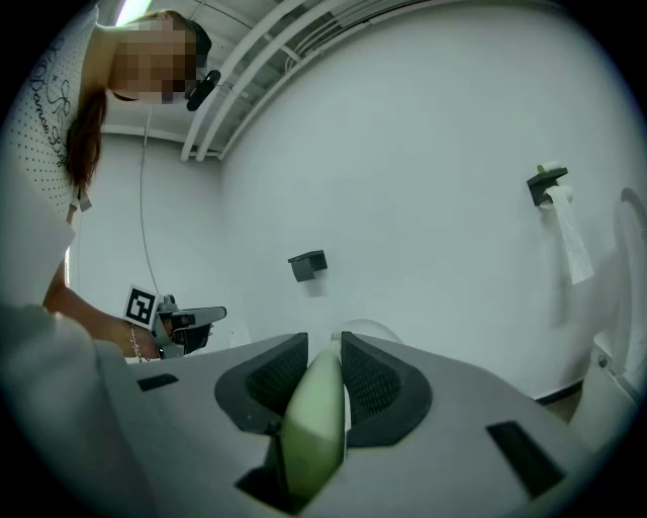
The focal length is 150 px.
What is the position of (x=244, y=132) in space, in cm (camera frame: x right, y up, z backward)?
(-82.8, 130.5, -119.1)

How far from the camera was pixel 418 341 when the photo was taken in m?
0.550

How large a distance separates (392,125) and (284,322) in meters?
1.301

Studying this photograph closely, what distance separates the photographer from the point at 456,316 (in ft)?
1.517

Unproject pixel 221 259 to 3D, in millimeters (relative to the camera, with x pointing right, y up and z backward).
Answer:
(-1035, -4, -1368)

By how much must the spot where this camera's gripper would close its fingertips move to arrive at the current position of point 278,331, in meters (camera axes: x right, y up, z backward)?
(-0.350, -0.504, -0.980)

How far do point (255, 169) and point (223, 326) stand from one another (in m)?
1.418

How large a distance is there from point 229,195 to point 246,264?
755 millimetres

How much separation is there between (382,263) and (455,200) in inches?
14.79

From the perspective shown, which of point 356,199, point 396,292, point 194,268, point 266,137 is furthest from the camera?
point 194,268

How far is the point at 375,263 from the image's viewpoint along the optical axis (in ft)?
2.093

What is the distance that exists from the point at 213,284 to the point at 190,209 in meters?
0.781

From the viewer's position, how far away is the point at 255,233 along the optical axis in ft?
3.668

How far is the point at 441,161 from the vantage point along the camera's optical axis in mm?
440

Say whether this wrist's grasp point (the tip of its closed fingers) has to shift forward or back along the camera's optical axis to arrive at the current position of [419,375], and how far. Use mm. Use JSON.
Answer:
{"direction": "back", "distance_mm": 60}

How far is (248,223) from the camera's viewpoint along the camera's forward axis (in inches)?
46.04

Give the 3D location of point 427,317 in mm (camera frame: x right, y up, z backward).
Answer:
(412, -234, -528)

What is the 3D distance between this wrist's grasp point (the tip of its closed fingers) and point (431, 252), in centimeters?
57.6

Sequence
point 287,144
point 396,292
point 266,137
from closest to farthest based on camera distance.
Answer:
point 396,292 < point 287,144 < point 266,137

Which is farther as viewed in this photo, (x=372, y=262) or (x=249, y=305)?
(x=249, y=305)

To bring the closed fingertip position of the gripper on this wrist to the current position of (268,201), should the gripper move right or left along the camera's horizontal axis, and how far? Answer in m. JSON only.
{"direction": "left", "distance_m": 0.391}

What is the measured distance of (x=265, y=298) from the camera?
3.689ft

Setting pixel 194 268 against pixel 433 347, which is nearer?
pixel 433 347

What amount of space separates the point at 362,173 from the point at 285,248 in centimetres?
61.3

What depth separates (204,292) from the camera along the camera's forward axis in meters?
1.164

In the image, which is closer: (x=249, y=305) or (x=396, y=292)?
(x=396, y=292)

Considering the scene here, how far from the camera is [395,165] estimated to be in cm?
54.2
